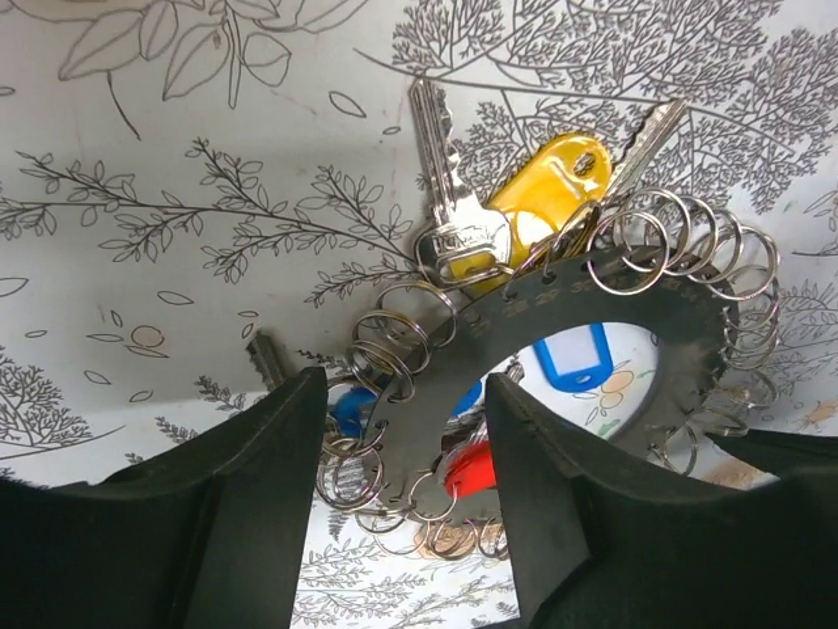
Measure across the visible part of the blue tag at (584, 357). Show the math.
Real size ~ 2.4 cm
Edge pixels: (542, 370), (609, 351)
Size in the image = sqrt((609 - 542)**2 + (370 - 351)**2) = 70 px
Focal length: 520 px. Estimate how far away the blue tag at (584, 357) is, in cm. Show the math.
Distance = focal length * real size / size in the image = 520 * 2.4 / 70 = 17.8 cm
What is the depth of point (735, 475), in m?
0.260
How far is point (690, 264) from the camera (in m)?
0.159
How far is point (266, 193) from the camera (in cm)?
11.6
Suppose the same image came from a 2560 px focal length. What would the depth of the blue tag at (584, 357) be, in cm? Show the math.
Distance = focal length * real size / size in the image = 2560 * 2.4 / 70 = 87.8 cm
